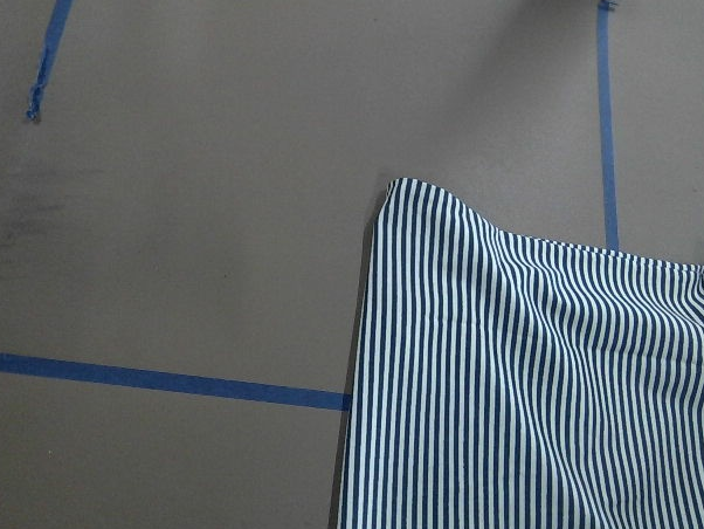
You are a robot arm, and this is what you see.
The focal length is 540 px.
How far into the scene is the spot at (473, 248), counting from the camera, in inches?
13.9 in

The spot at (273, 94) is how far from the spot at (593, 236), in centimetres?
24.6 cm

